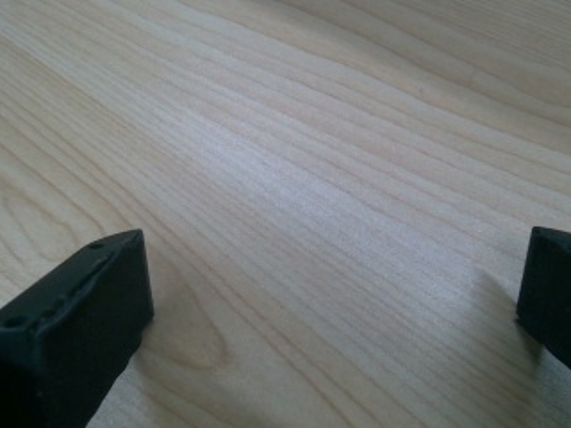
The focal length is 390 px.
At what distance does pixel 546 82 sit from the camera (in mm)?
129

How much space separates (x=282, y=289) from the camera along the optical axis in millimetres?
101

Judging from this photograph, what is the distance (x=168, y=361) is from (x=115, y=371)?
25 millimetres

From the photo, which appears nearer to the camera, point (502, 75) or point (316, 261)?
point (316, 261)

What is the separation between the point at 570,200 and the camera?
10.9 cm

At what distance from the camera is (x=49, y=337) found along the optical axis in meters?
0.053

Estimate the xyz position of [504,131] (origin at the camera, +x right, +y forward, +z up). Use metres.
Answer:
(0.070, 0.121, 0.027)

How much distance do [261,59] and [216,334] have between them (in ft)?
0.311

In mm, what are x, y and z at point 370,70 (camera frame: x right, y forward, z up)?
(30, 134, 50)

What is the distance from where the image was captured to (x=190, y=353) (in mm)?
94

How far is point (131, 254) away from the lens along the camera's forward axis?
0.074 metres

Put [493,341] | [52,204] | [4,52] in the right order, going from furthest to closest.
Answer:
[4,52]
[52,204]
[493,341]

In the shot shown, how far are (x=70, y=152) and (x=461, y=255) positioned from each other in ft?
0.393

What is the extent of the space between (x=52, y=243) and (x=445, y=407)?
109 mm

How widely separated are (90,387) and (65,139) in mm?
89

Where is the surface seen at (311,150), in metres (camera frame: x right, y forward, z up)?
(0.008, 0.120, 0.020)

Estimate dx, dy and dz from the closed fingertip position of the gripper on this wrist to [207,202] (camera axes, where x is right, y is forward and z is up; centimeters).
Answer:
(-3.5, 0.1, 1.0)

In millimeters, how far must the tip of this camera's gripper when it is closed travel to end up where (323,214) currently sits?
7

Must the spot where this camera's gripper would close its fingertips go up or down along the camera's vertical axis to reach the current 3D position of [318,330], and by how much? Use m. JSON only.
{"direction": "down", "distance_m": 0.022}

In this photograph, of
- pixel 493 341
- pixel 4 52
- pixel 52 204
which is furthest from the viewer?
pixel 4 52

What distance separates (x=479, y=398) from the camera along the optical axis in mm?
87

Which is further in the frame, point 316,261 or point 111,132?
point 111,132

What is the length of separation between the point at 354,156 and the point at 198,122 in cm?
5.1

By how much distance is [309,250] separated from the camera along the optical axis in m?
0.105

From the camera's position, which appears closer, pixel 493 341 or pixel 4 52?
pixel 493 341

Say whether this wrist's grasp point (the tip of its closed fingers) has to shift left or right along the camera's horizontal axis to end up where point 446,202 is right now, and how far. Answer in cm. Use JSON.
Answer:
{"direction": "right", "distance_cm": 3.4}

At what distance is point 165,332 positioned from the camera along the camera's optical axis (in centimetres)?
9.7
